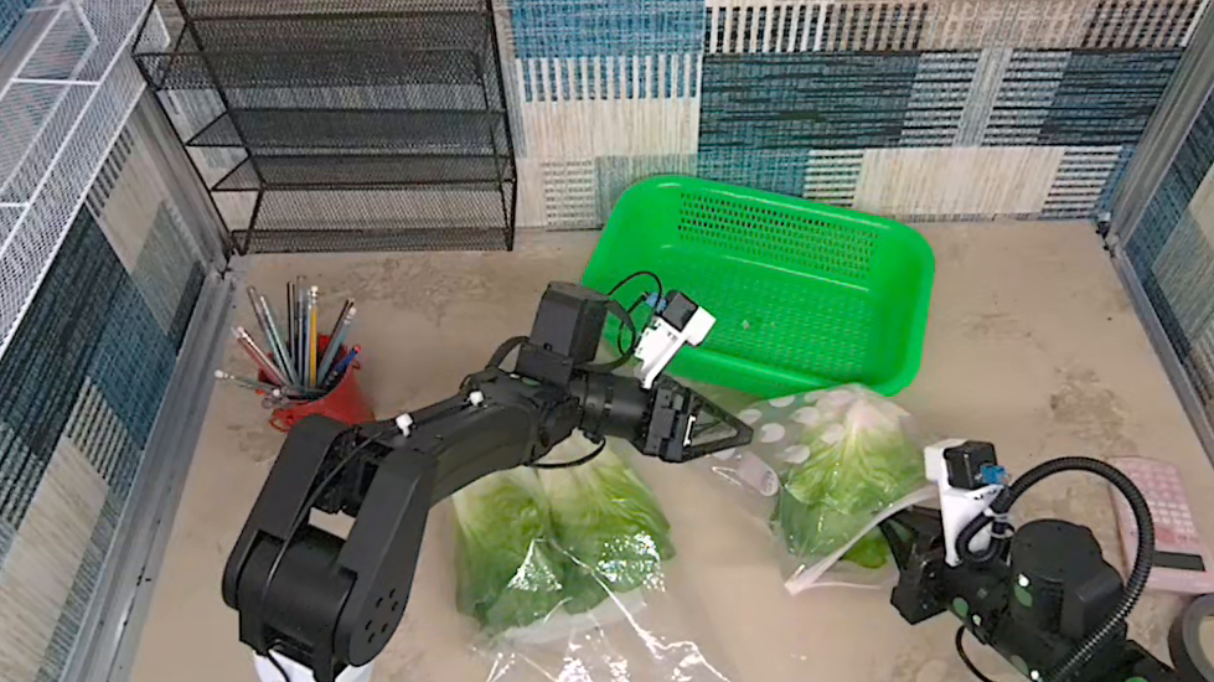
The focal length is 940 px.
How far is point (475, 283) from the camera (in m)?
1.178
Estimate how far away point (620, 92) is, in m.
1.111
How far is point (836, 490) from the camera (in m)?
0.790
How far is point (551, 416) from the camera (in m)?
0.752
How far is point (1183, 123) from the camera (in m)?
1.113
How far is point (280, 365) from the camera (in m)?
0.970
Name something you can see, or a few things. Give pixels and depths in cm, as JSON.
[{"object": "black wire mesh shelf", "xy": [319, 112], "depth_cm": 111.4}]
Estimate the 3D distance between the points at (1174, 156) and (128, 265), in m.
1.235
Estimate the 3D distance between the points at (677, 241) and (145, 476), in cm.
68.2
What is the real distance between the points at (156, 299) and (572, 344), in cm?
61.4
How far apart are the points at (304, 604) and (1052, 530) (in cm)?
48.9
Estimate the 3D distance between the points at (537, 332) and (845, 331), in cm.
45.8
